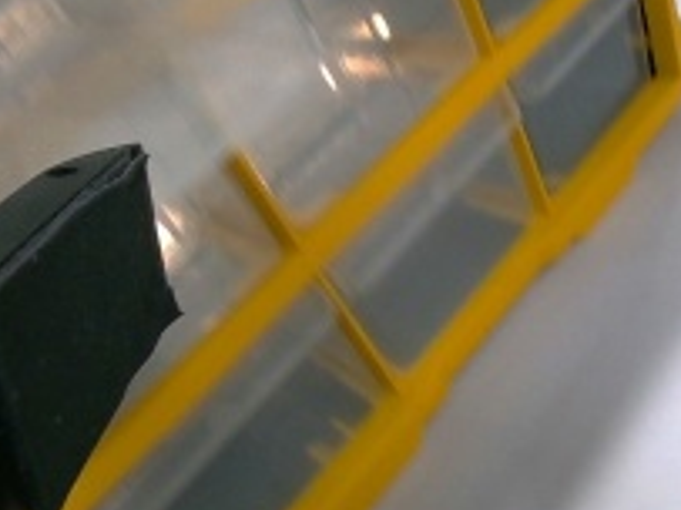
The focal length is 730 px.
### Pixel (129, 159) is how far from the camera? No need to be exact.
About 10 centimetres from the camera.

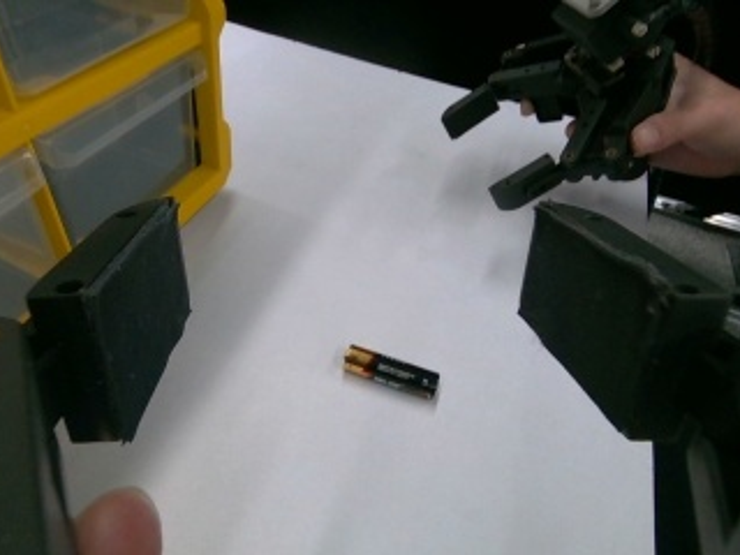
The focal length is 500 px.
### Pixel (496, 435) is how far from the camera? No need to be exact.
About 25 centimetres from the camera.

